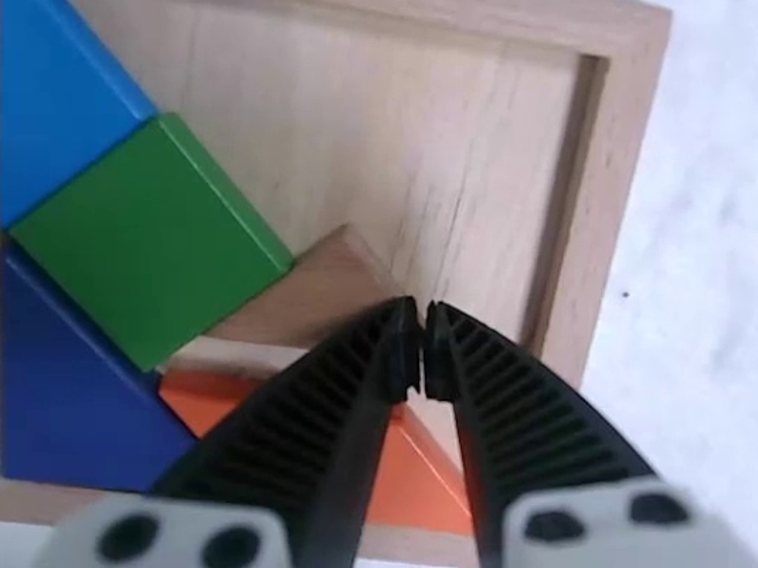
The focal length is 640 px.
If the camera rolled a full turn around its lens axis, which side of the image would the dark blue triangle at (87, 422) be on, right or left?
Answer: left
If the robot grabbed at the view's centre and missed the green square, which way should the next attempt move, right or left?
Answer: left
